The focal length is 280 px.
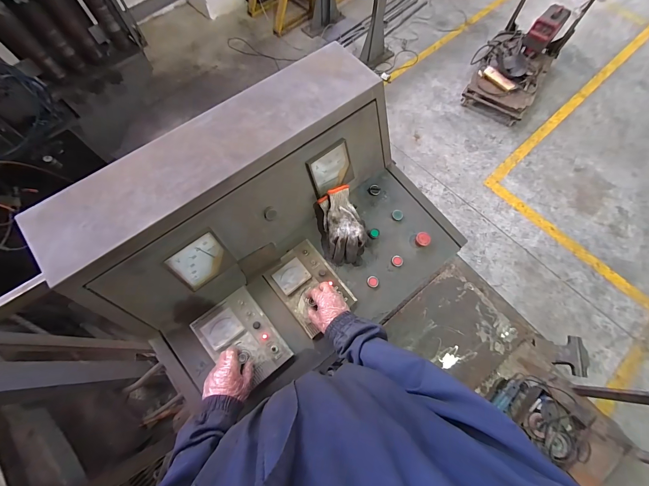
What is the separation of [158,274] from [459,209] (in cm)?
248.1

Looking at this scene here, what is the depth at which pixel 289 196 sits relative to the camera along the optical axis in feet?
2.221

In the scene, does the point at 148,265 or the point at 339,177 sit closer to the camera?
the point at 148,265

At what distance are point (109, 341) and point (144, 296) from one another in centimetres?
63.8

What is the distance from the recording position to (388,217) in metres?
0.814

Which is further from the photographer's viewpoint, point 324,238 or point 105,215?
point 324,238

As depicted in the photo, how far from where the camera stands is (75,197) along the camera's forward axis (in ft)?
1.648

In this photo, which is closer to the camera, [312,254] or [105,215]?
[105,215]

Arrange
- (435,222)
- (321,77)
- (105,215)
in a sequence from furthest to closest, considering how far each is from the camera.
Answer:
(435,222)
(321,77)
(105,215)

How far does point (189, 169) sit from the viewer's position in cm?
54.8

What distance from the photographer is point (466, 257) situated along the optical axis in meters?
2.332

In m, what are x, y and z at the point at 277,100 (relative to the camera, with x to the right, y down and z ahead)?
(-0.107, -0.326, 0.641)

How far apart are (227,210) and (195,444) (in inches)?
16.39

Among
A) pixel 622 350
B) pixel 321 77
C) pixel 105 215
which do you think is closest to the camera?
pixel 105 215

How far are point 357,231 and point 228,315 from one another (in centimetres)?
37.3

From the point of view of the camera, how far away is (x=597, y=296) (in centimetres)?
200.9

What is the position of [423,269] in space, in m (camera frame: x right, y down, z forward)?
(0.274, 0.073, 0.776)

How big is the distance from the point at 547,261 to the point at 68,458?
2.980 m

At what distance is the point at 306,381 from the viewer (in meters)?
0.441

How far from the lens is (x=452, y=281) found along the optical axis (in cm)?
157.1

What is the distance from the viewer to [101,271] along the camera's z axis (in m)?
0.484

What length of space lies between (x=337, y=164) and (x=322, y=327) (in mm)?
402

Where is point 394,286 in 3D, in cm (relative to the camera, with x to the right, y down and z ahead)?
(19.1, 11.9, 76.4)
